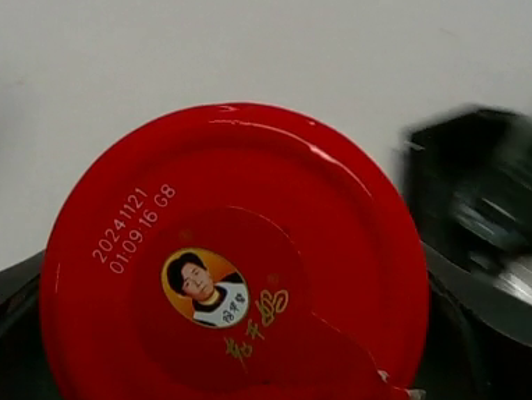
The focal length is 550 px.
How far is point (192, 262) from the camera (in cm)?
8.7
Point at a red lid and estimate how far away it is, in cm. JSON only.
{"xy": [234, 280], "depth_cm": 8.6}
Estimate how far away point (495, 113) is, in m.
0.396
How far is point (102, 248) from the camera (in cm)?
8.8
